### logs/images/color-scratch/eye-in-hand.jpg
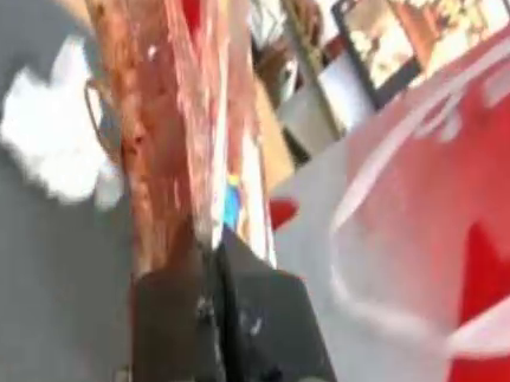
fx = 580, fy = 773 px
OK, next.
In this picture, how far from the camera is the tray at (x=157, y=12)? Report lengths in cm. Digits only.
13.0

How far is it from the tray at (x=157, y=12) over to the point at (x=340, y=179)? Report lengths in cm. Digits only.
25.9

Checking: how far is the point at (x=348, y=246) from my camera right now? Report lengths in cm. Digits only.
34.9

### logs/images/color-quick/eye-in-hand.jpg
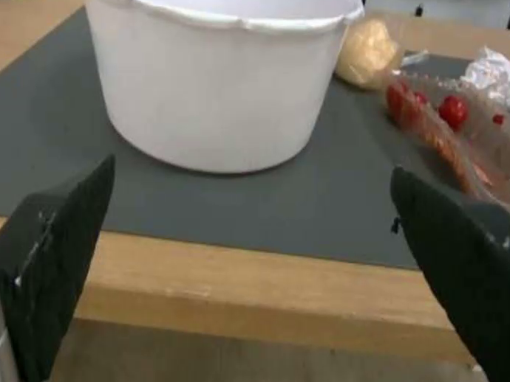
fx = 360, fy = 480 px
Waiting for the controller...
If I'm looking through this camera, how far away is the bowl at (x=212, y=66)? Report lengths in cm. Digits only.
21.6

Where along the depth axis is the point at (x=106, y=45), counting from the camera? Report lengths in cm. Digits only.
23.1

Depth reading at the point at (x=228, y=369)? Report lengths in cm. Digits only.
105.6

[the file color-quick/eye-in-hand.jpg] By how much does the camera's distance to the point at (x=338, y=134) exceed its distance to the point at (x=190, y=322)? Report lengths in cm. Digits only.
13.8

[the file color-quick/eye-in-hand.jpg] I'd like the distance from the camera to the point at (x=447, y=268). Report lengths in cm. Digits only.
9.9

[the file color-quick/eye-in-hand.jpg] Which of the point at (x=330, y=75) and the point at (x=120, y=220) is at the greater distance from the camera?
point at (x=330, y=75)

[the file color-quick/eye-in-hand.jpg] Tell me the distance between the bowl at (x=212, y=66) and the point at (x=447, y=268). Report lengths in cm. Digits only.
15.8

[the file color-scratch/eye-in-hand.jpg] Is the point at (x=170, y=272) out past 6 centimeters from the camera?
yep

